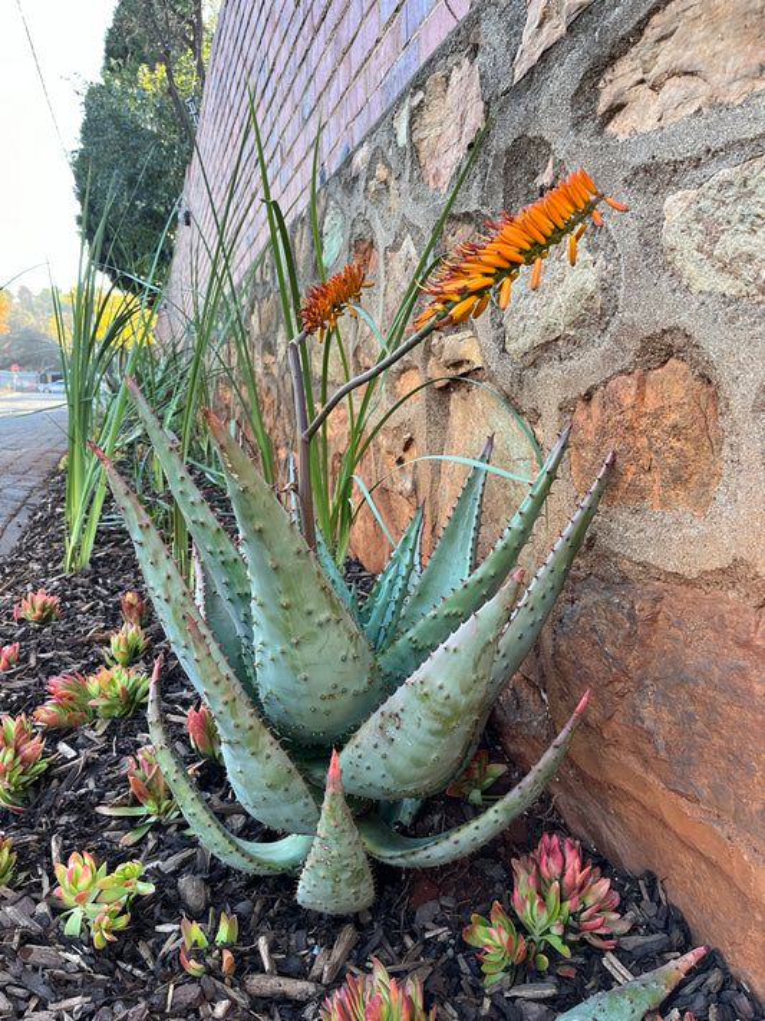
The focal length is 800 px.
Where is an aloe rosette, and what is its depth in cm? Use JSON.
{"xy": [342, 672], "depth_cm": 78.1}
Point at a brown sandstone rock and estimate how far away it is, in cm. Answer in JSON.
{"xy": [652, 438], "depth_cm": 82.5}
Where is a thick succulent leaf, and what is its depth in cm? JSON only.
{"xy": [217, 684], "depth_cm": 71.4}
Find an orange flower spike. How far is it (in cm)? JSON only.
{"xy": [332, 300], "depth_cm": 75.6}
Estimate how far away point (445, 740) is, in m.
0.712
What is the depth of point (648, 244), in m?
0.799
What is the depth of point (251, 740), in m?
0.734
